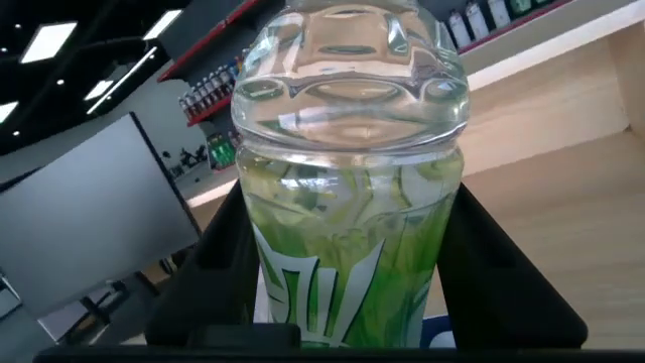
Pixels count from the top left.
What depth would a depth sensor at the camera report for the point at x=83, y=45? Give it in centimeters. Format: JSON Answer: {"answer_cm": 293.2}
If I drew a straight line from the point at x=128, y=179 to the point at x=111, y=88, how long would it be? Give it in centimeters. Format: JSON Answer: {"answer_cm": 351.7}
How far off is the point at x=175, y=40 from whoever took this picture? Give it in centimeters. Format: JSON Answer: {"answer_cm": 191.1}
